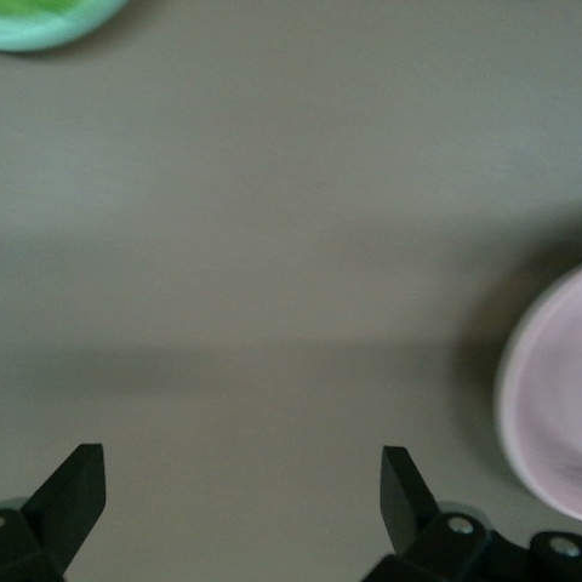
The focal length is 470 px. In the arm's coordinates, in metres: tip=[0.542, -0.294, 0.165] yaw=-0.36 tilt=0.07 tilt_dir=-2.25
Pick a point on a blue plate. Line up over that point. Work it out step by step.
Blue plate: pixel (40, 30)
Spot straight below the gripper: (262, 347)
Gap right in the picture ≈ -0.126 m
Gap up in the picture ≈ 0.201 m
Picture right, in the arm's axes = (cos(yaw), sin(yaw)) = (cos(-0.36), sin(-0.36)) = (0.936, -0.352)
Picture up, in the arm's axes = (-sin(yaw), cos(yaw)) = (0.352, 0.936)
Move = gap right × picture right + gap up × picture up = -0.126 × (0.936, -0.352) + 0.201 × (0.352, 0.936) = (-0.047, 0.232) m
Target = tip + move = (0.542, -0.294) + (-0.047, 0.232) = (0.495, -0.062) m
Length of the move = √((-0.047)² + 0.232²) = 0.237 m
Lined up already (within 0.02 m)? 0.237 ≥ 0.02, so no
